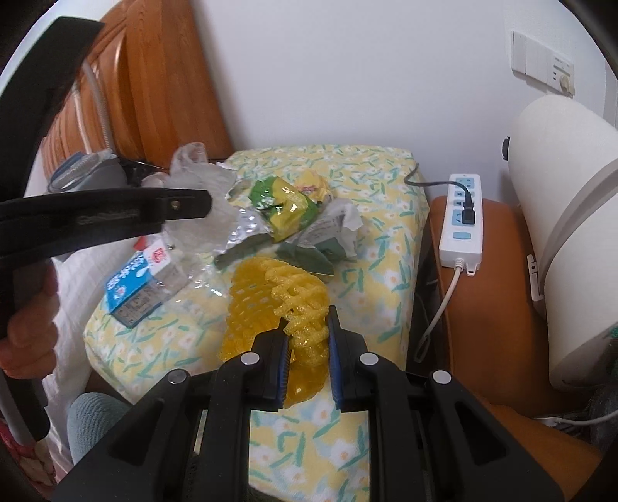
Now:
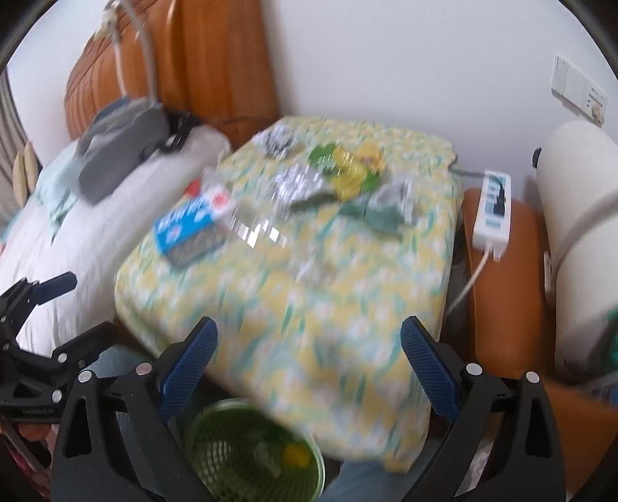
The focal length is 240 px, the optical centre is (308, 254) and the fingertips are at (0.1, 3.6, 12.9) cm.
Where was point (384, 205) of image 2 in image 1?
[317, 240]
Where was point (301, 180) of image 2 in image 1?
[237, 222]
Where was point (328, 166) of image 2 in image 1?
[268, 202]
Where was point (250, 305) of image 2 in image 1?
[190, 362]
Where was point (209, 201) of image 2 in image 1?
[150, 254]
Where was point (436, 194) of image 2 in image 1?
[390, 214]
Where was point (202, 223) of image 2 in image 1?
[143, 278]
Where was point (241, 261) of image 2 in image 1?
[183, 315]
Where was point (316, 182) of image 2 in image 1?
[252, 221]
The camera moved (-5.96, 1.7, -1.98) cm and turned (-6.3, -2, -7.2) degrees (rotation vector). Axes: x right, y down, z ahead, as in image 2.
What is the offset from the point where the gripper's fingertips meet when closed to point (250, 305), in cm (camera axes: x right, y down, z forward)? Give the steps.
Same point in image 1: (190, 362)
Lens distortion: too large to triangulate
Depth ≈ 22.3 cm
Right of the camera ≈ -5.6 cm
Down from the camera ≈ 4.9 cm
Offset = (right, down, depth) - fingertips = (-5.6, 4.9, 22.3) - (0.1, 3.6, 12.9) = (-5.7, 1.3, 9.4) cm
Between the fingers? no
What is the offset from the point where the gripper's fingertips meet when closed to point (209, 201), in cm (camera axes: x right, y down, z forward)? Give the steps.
Same point in image 1: (150, 254)
Lens distortion: too large to triangulate
Depth ≈ 26.3 cm
Right of the camera ≈ -11.7 cm
Down from the camera ≈ -6.4 cm
Offset = (right, down, depth) - fingertips = (-11.7, -6.4, 26.3) - (0.1, 3.6, 12.9) = (-11.8, -10.0, 13.4) cm
Between the fingers? no
